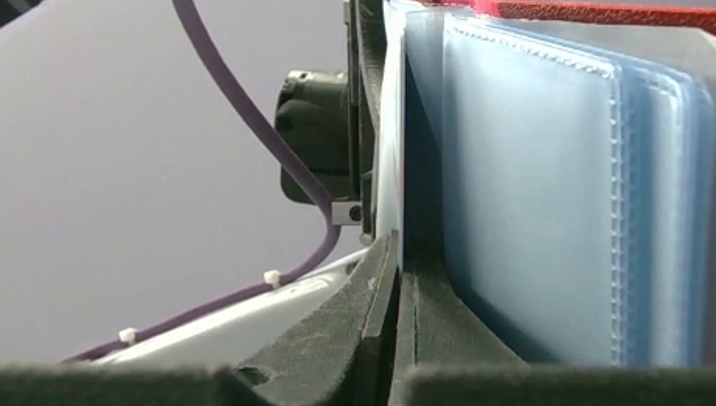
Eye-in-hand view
1. From the camera, how far is the spot at 129,307? Use cm. Just the number.
76.9
2. Give me the range from the camera to the spot at 243,353. Use cm. Just the number.
36.5
3. Compute the norm of the vector from the spot at 659,237 to the spot at 500,285. Use cm. Just the number.
3.5
4. Next, the distance between the spot at 615,178 and the spot at 129,307. Use cm. Just the number.
75.5
5. Checking: how far is the spot at 19,80 from my camera right now? Use cm. Just the number.
80.3
6. Which object, the spot at 615,178 or the spot at 41,274, has more distance to the camera?
spot at 41,274
